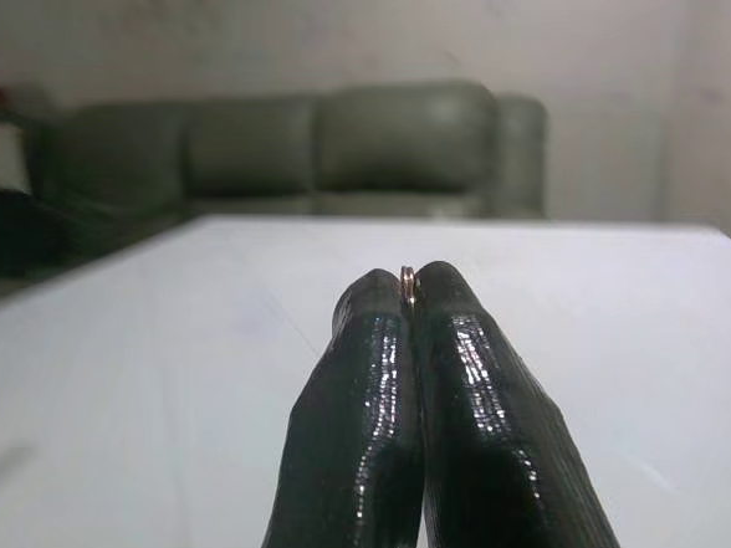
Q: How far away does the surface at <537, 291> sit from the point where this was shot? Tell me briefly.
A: 19.7 inches.
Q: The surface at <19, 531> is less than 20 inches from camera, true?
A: yes
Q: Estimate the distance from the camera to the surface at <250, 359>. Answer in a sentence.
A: It's about 15.1 inches away.
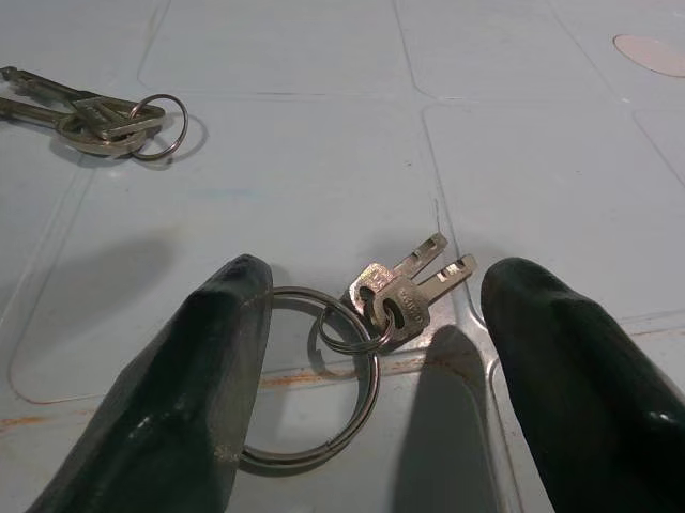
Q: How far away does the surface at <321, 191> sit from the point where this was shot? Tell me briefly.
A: 5.6 inches.
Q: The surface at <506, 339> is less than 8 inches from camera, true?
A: yes
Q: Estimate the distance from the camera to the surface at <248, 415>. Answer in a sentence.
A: It's about 3.2 inches away.
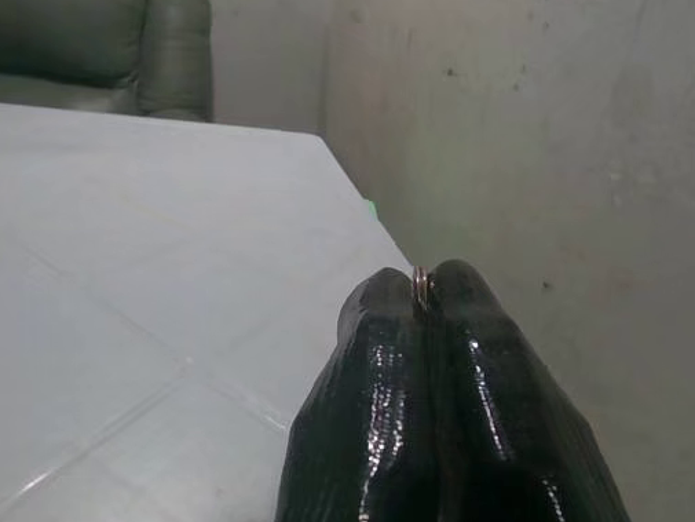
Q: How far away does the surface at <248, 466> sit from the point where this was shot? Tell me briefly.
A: 9.7 inches.
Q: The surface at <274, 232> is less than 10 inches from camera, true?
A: no
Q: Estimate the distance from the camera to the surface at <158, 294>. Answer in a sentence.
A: It's about 14.7 inches away.
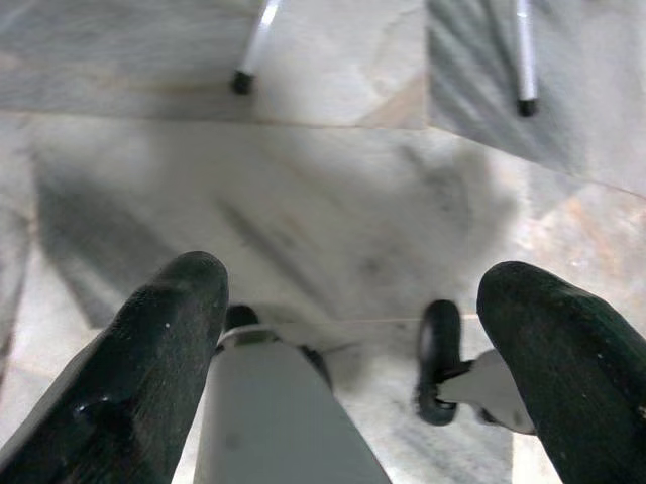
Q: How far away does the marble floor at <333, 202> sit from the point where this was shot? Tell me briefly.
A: 26.0 inches.
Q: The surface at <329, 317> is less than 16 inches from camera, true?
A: no
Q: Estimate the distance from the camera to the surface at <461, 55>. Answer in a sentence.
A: It's about 28.1 inches away.
